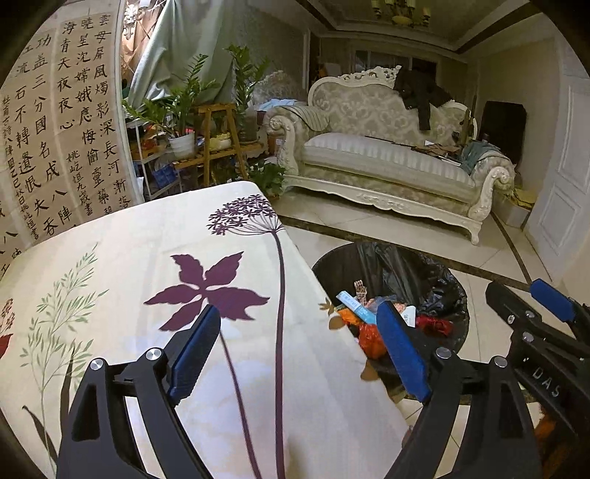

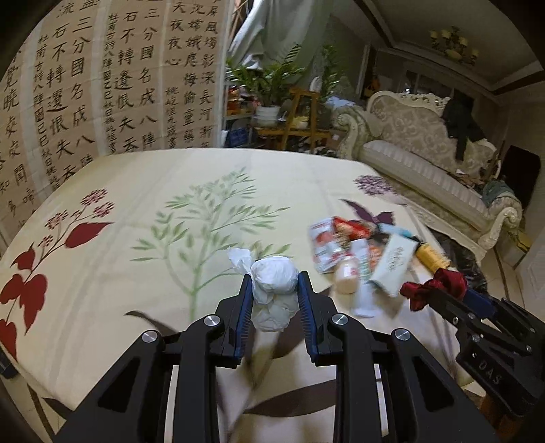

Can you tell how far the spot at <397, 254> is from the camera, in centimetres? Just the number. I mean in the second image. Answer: 21
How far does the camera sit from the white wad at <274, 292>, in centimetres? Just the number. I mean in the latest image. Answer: 11
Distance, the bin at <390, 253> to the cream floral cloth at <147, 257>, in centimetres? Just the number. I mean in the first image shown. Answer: 42
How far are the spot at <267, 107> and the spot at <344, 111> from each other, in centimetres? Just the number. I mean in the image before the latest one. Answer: 108
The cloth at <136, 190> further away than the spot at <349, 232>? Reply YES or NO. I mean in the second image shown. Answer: YES
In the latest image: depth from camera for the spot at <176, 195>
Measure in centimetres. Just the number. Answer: 29
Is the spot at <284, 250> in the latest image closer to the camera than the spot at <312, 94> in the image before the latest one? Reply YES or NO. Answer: YES
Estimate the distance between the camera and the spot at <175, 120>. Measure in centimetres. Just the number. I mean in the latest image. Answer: 80
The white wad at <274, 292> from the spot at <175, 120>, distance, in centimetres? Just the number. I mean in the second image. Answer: 99
